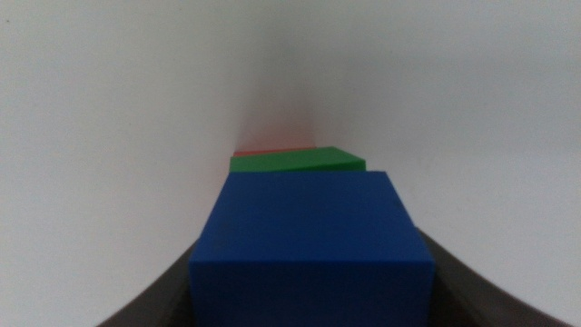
The spot at (448, 82) sits twenty-five centimetres from the camera.
Between the spot at (448, 82) and the blue cube at (312, 241), the distance is nineteen centimetres.
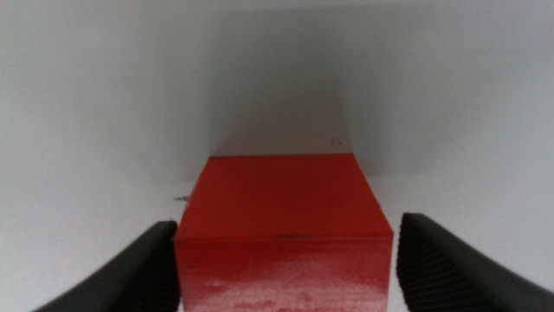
The red cube at (281, 230) sits ten centimetres from the camera.
Between the spot at (17, 198) and the red cube at (281, 230), the distance is eleven centimetres.
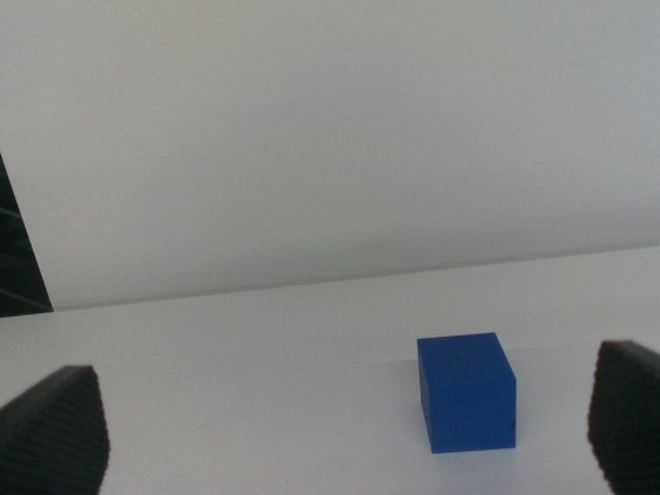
The blue cube at (466, 392) sits thirty-five centimetres from the camera.
Between the blue cube at (466, 392) and the spot at (607, 176), the distance is thirty-six centimetres.
